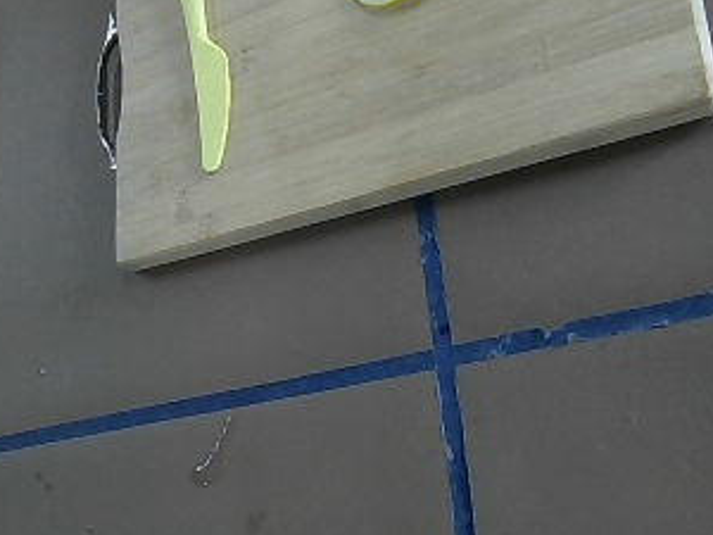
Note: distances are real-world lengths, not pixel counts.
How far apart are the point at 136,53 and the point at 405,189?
212 mm

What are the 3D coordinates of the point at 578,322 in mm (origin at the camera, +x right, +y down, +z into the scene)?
(97, 24, 499)

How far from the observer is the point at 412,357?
1.752 ft

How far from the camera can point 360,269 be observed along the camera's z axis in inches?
22.06

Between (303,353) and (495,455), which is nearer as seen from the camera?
(495,455)

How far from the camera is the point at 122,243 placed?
0.623 m

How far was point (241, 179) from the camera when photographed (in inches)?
23.31

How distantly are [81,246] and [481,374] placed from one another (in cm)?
27.5

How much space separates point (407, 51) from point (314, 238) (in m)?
0.107

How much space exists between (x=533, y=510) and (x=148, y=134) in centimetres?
30.6

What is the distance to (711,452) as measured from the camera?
1.507 ft

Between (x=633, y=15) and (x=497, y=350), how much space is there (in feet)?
0.530

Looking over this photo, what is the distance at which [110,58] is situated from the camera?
2.251 ft

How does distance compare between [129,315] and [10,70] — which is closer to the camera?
[129,315]

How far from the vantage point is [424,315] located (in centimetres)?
53.7

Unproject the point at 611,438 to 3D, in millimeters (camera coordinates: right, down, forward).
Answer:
(107, 72, 480)

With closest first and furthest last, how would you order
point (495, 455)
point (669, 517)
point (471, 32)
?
point (669, 517) → point (495, 455) → point (471, 32)

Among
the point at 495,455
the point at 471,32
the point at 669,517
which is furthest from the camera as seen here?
the point at 471,32

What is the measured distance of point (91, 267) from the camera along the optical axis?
0.652 meters

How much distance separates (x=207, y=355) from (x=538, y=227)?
7.55 inches

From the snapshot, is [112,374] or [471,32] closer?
[471,32]

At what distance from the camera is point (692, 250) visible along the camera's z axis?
48.3 cm

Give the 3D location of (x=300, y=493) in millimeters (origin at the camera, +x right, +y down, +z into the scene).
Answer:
(-28, 112, 545)
